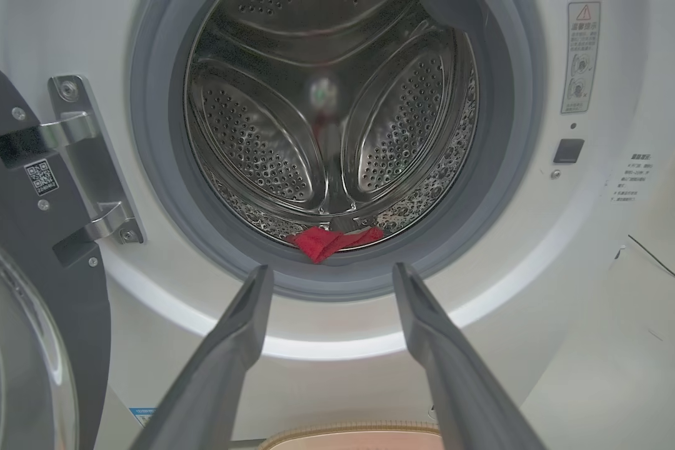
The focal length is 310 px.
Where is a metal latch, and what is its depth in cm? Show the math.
Location: (76, 136)
Edge pixels: (52, 77), (109, 235)
Span in the image = sqrt((109 - 52)**2 + (235 - 77)**2) = 168 px
Physical span ~ 11.6 cm
Depth = focal length * physical span / span in the image = 310 * 11.6 / 168 = 21.4 cm
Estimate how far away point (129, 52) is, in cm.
19.7
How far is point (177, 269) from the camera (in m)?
0.291
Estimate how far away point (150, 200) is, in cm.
25.3
